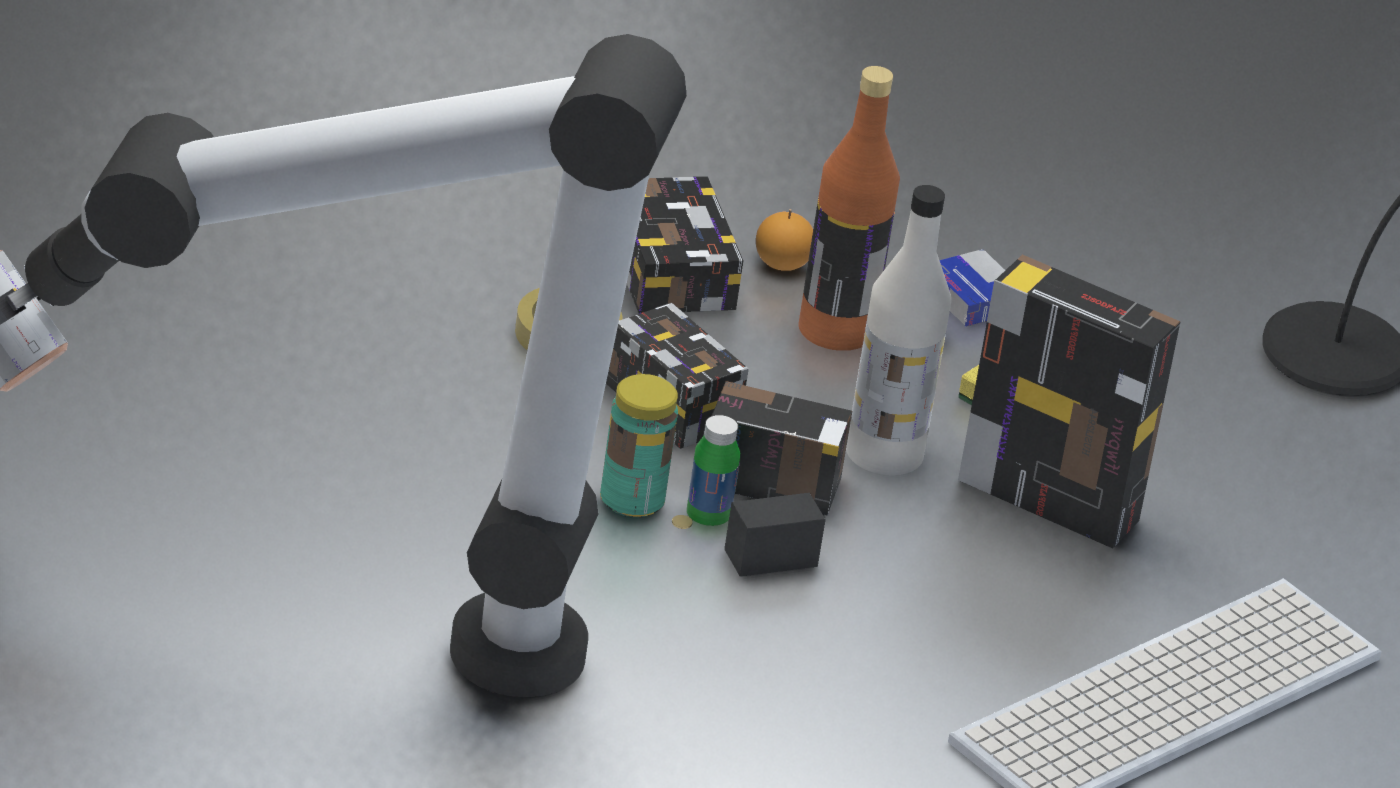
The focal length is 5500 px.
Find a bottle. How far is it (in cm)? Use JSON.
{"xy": [902, 348], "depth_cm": 520.1}
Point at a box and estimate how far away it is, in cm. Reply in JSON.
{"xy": [684, 249], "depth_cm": 545.1}
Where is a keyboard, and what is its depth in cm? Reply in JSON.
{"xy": [1168, 694], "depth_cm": 503.2}
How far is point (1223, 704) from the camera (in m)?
5.030
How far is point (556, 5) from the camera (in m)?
5.914
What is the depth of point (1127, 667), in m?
5.058
